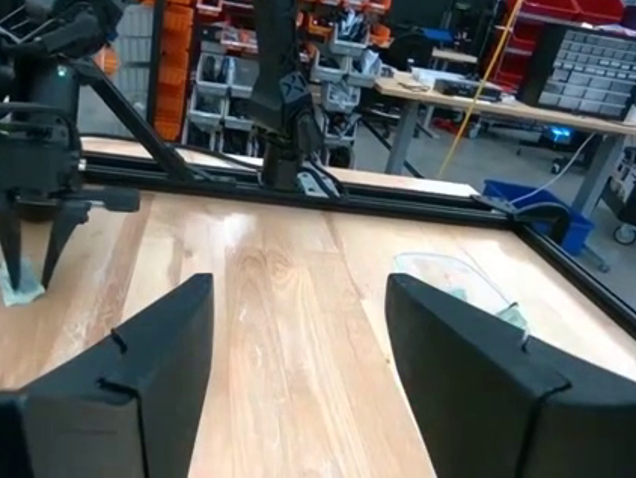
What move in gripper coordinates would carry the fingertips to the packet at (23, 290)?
Move the gripper 21.5 centimeters left, 16.5 centimeters down and 28.5 centimeters forward.
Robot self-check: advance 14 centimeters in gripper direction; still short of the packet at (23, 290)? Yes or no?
yes
